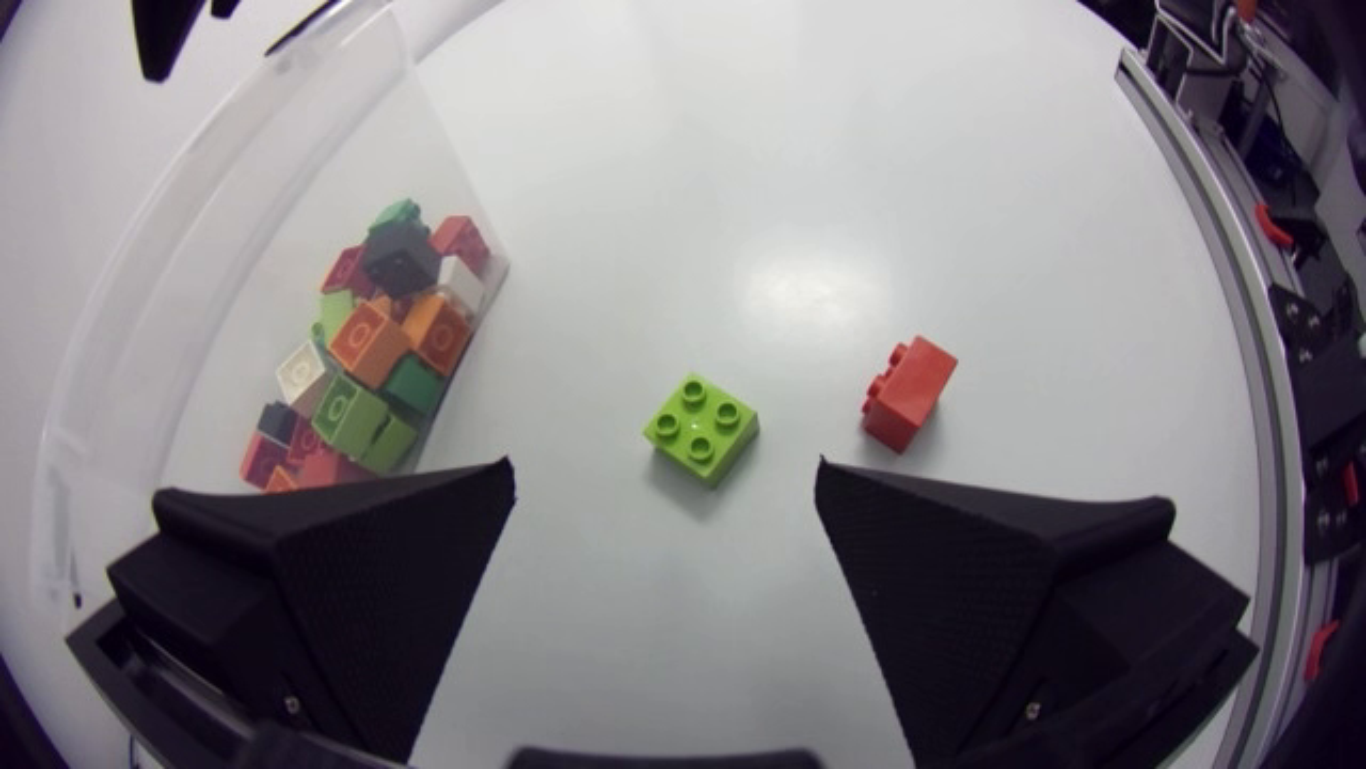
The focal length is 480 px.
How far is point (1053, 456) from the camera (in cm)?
14.9
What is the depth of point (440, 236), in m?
0.214
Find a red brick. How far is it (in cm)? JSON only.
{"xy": [910, 394], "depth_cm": 15.0}
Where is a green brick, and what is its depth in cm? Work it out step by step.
Location: (705, 428)
Edge pixels: (665, 403), (739, 453)
Size in the image = √((739 − 665)² + (453 − 403)²) = 89 px
Physical size ≈ 3.4 cm
Distance from the camera = focal length × physical size / size in the image = 480 × 3.4 / 89 = 18.3 cm
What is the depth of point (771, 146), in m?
0.272
